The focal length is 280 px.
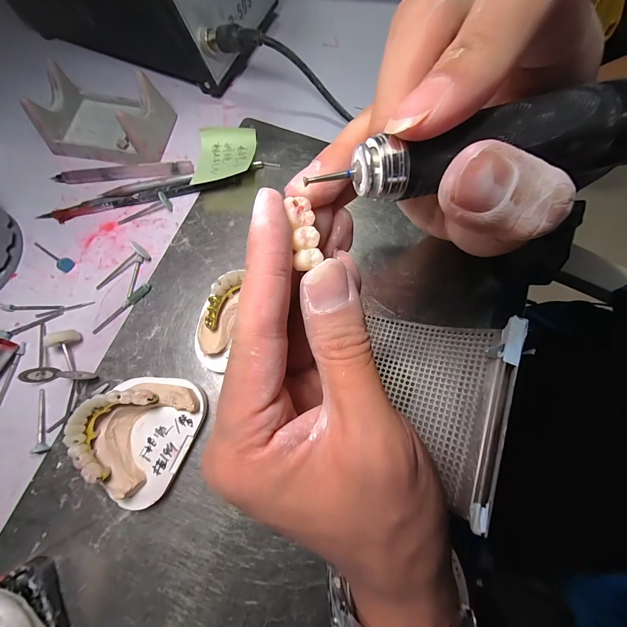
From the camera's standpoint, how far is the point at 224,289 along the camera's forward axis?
190 mm

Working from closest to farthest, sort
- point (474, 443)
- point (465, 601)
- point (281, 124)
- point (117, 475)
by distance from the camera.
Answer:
point (465, 601)
point (474, 443)
point (117, 475)
point (281, 124)

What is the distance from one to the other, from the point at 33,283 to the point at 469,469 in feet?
1.09

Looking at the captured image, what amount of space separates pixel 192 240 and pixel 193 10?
186 mm

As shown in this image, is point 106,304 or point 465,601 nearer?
point 465,601

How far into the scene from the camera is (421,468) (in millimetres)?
85

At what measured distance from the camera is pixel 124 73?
0.960 ft

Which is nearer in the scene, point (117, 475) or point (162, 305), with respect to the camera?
point (117, 475)

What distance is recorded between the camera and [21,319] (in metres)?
0.22

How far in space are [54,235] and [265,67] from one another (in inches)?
10.25

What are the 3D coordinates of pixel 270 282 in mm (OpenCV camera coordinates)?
(-13, -9, 82)

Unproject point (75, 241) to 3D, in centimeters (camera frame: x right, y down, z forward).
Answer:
(-20.1, -6.1, 23.5)

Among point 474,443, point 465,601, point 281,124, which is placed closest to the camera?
point 465,601

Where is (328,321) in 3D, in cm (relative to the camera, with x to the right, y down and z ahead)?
(0.5, 0.3, 9.3)

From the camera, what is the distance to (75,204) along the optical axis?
24.5cm

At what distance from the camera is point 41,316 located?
8.52 inches

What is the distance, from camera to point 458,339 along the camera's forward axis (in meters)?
0.17

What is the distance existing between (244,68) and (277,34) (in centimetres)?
6.8

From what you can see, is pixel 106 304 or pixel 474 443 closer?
pixel 474 443

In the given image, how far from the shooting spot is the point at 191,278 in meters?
0.23

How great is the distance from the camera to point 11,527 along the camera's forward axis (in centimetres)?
17.9

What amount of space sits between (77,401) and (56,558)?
9.3 cm

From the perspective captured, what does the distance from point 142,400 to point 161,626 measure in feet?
0.43
